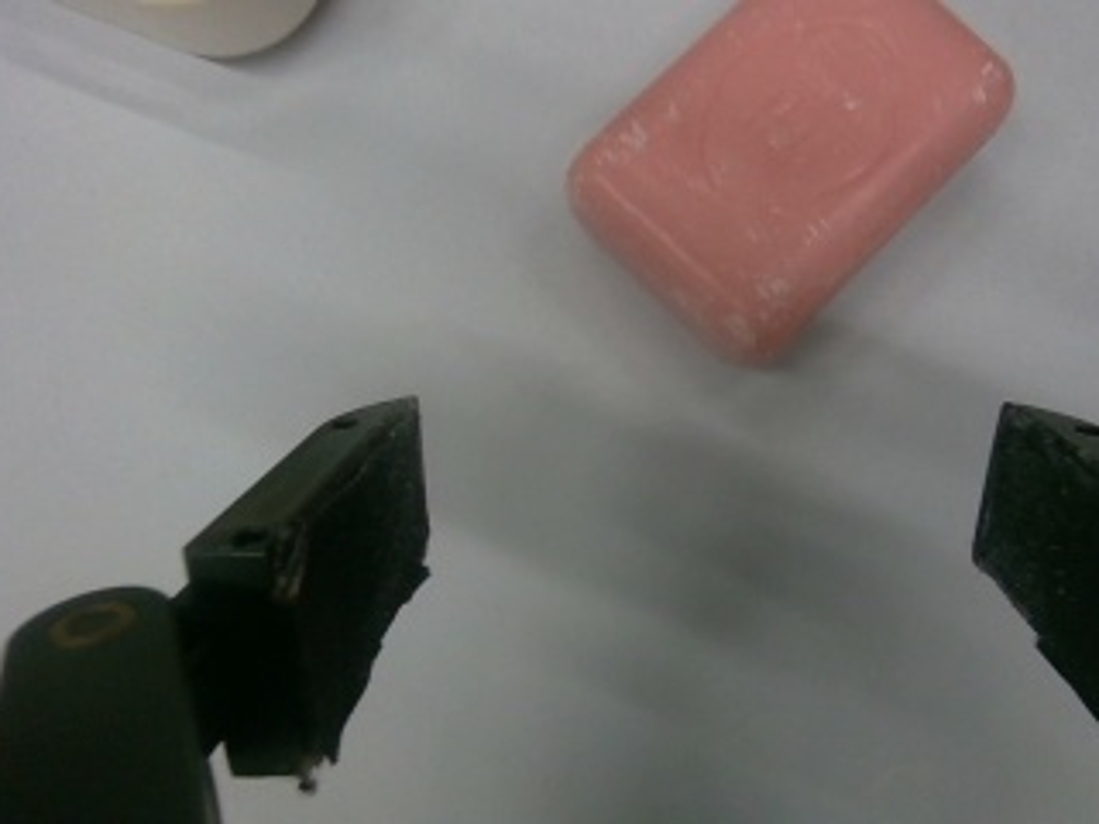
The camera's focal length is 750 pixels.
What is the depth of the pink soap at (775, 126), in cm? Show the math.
Actual size ≈ 5.1 cm
Opposite edges: (690, 46), (889, 235)
Apparent size = √((889 − 690)² + (235 − 46)²) = 274 px
Distance = focal length × actual size / apparent size = 750 × 5.1 / 274 = 14.0 cm
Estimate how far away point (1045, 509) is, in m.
0.087
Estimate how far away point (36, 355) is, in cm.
16.2
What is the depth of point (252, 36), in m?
0.156
